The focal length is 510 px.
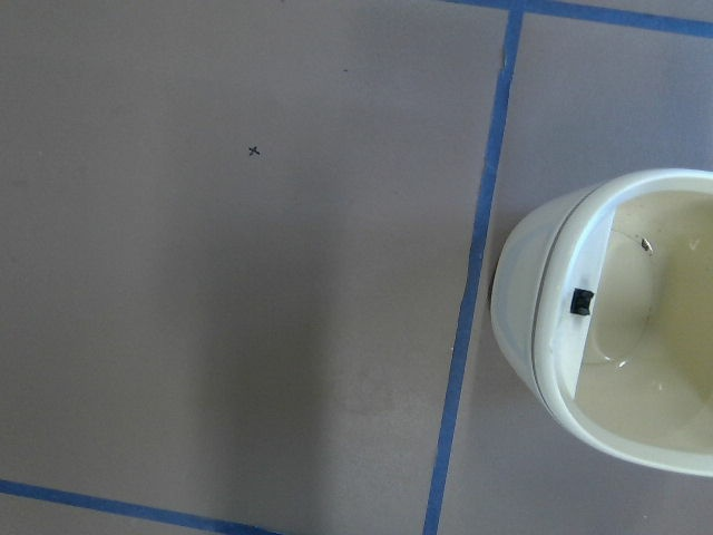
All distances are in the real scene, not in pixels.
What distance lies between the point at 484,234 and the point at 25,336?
1.142ft

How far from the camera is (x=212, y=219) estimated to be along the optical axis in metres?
0.37

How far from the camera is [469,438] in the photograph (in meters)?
0.38

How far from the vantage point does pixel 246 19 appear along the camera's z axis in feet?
1.20

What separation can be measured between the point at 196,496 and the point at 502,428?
0.23 meters

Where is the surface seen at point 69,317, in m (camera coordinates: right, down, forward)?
(-0.215, 0.038, 0.383)

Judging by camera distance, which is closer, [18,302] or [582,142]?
[582,142]

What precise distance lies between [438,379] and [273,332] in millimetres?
125

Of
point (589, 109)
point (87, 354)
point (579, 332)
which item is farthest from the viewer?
point (87, 354)

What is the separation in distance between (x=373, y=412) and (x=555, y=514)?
0.497 ft

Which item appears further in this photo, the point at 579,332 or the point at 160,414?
the point at 160,414

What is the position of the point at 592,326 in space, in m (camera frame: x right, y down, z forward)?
(0.165, 0.043, 0.364)

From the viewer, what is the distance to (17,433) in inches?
15.36

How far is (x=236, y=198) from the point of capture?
37.2 centimetres

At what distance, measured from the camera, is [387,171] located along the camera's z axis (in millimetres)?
367

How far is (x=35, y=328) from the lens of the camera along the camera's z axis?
0.39 m

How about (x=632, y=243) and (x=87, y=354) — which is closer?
(x=632, y=243)

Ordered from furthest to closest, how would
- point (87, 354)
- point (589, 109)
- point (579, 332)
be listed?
point (87, 354), point (589, 109), point (579, 332)

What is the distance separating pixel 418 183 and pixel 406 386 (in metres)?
0.15

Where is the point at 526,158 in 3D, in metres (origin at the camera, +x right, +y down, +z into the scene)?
(0.118, -0.075, 0.362)

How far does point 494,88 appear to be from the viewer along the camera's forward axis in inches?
14.17

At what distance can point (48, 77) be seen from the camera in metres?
0.37

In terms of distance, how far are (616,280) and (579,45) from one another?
165 millimetres
